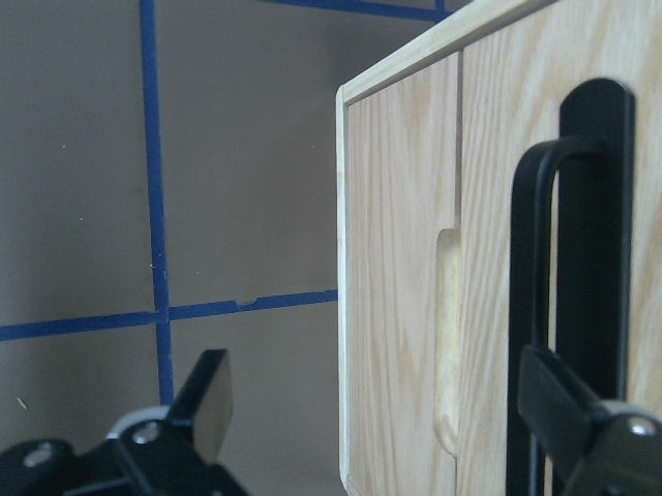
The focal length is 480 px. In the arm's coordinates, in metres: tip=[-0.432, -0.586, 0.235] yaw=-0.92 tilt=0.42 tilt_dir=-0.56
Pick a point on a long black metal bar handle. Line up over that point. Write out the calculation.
Long black metal bar handle: pixel (541, 162)
Where the gripper would land: (247, 282)
Error right in the picture ≈ 0.049 m
Error up in the picture ≈ 0.064 m
Picture right, in the arm's axes = (cos(yaw), sin(yaw)) = (cos(-0.92), sin(-0.92)) = (0.606, -0.796)
Picture up, in the arm's axes = (-sin(yaw), cos(yaw)) = (0.796, 0.606)
Move = error right · picture right + error up · picture up = 0.049 · (0.606, -0.796) + 0.064 · (0.796, 0.606) = (0.081, 0.000) m
Target = tip + move = (-0.432, -0.586) + (0.081, 0.000) = (-0.351, -0.586) m
Length of the move = √(0.081² + 0.000²) = 0.081 m
Lined up already (within 0.02 m)? 0.081 ≥ 0.02, so no
